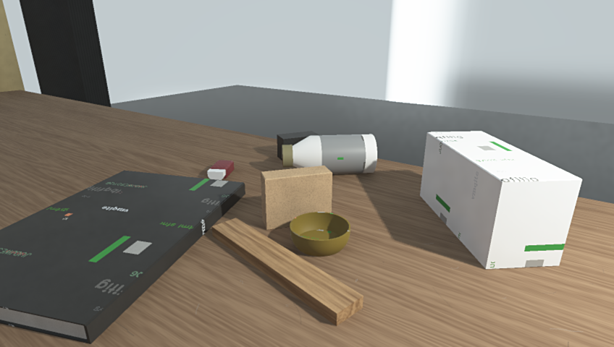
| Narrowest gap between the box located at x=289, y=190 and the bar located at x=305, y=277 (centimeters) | 1.8 |
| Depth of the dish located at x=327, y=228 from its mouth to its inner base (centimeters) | 1.7 |
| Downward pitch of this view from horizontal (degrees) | 20 |
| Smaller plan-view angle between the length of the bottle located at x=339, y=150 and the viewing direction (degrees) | 84 |
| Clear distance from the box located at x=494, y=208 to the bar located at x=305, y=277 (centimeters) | 11.7 |
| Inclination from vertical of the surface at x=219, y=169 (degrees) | 81 |
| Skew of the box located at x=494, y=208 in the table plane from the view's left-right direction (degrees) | 85 |
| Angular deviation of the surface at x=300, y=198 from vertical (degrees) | 0 |
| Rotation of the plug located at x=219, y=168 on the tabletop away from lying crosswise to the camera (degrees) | 83 |
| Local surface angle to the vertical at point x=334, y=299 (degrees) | 90 |
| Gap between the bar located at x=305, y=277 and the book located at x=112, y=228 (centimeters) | 1.0 |
